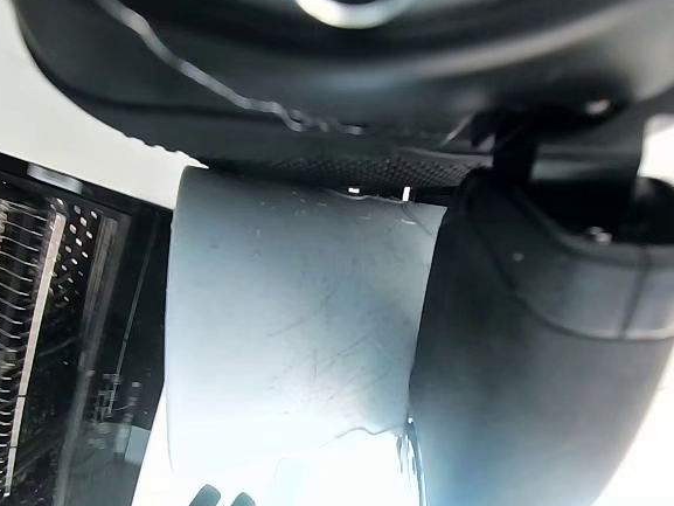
(1) Estimate the camera's range to the spot at column 46, row 181.
Solution: About 473 mm
(2) What's the depth of the spot at column 589, row 163 in this frame?
Solution: About 46 mm
(3) Which of the spot at column 416, row 331 and the spot at column 578, row 112 is the camera farther from?
Solution: The spot at column 416, row 331
(4) Not the pixel distance, the real one: how far is the spot at column 578, row 112 from the spot at column 221, row 337?
Solution: About 74 mm
(5) Which is nearer to us in this shot, the spot at column 6, row 213 or the spot at column 192, row 27?
Solution: The spot at column 192, row 27
